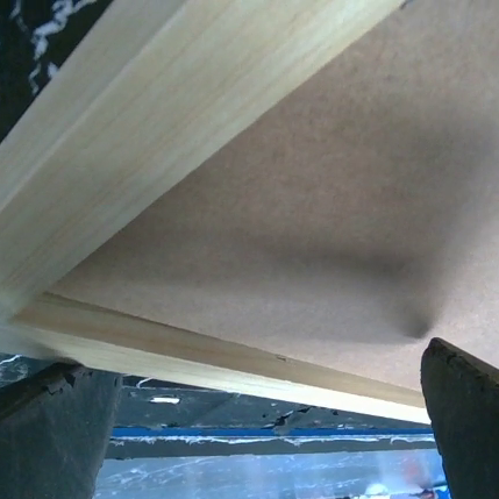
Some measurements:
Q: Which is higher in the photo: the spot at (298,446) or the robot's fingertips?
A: the robot's fingertips
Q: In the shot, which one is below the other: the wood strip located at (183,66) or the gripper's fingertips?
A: the gripper's fingertips
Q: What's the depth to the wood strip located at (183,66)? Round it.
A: 6 cm
